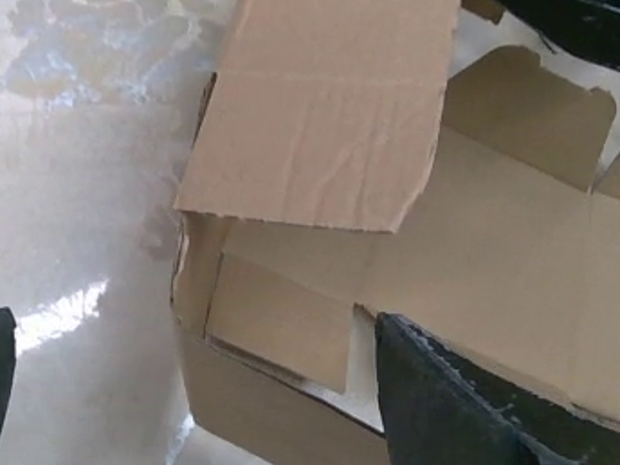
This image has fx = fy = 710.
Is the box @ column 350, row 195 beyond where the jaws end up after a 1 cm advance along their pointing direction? yes
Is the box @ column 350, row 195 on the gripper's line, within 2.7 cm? no
